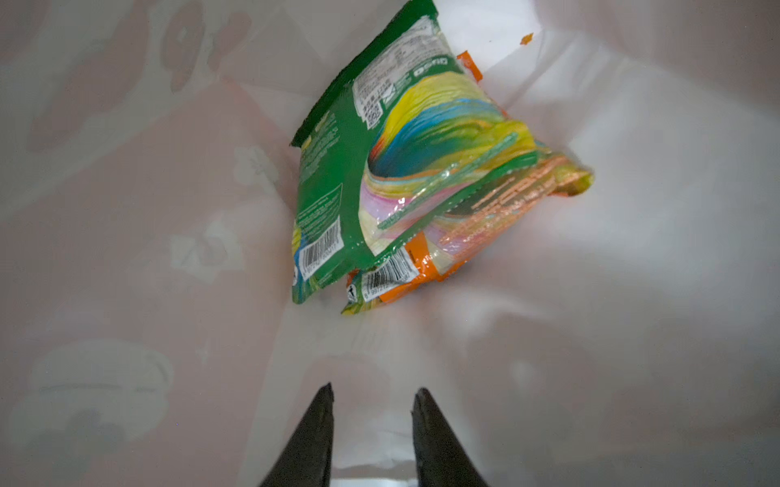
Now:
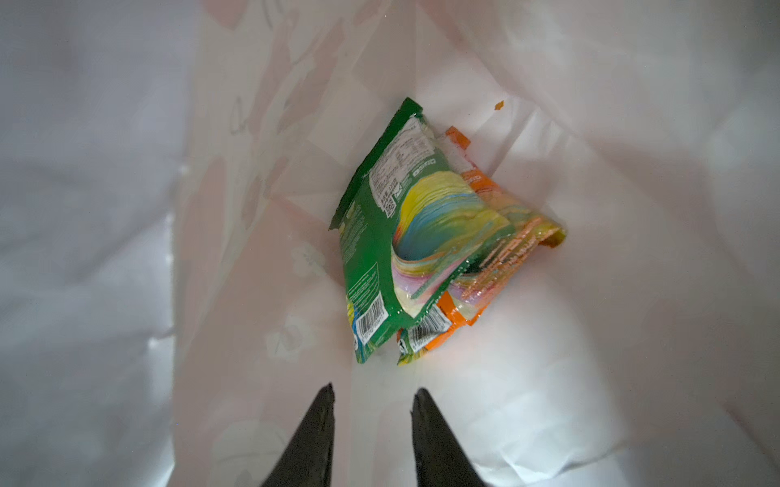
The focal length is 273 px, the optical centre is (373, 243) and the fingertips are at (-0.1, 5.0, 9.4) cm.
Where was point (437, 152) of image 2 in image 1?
[450, 56]
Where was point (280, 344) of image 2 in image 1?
[193, 255]
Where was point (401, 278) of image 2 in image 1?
[371, 199]
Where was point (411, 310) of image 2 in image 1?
[374, 244]
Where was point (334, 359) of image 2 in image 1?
[263, 292]
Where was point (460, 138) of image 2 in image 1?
[473, 67]
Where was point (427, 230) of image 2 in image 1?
[420, 141]
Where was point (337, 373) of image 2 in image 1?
[266, 311]
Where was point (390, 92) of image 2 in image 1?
out of view
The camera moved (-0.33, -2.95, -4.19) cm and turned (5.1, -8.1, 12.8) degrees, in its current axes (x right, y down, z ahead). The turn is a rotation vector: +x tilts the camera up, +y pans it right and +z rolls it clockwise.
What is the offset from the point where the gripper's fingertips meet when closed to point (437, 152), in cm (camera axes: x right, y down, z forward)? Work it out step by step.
Same point in image 1: (450, 56)
Lens distortion: small
With the camera's turn undone = (450, 56) rotated by (-5.1, 8.1, -12.8) degrees = (447, 67)
Disparity in y = 67 - 152 = -85 px
Pixels from centre = 67 - 243 = -176 px
Depth = (focal length * move down - pixels from centre * move ahead) / disparity = (273 * (-2.95) - (-176) * (-4.19)) / (-85) = (-805.35 - 737.44) / (-85) = -1542.79 / (-85) = 18.2 cm
Right of the camera ~ 4.2 cm
Down from the camera ~ -5.7 cm
Offset = (right, down, depth) - fingertips = (4.2, -5.7, 18.2) - (-0.1, 5.0, 9.4) = (4.3, -10.7, 8.8) cm
Between the fingers? no
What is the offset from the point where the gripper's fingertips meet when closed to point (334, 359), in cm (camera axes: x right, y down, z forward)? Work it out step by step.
Same point in image 1: (263, 292)
Lens distortion: small, but non-square pixels can throw off triangulation
Estimated depth ~ 21.8 cm
Right of the camera ~ -3.2 cm
Down from the camera ~ 8.7 cm
Offset = (right, down, depth) - fingertips = (-3.2, 8.7, 21.8) - (-0.1, 5.0, 9.4) = (-3.1, 3.7, 12.4) cm
Between the fingers? no
